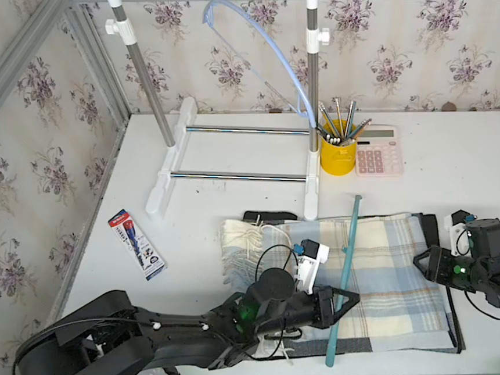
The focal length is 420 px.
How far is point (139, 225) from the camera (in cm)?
99.0
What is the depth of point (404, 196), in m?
1.049
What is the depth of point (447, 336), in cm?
82.8
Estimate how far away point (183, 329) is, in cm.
54.1
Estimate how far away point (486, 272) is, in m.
0.694
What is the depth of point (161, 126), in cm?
102.4
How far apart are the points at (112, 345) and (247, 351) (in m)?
0.223
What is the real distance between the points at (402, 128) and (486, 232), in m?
0.537
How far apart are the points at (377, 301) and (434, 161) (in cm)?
42.7
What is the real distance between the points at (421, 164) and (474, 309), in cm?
43.4
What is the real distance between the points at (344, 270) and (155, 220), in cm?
47.8
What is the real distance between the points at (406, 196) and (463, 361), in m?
0.377
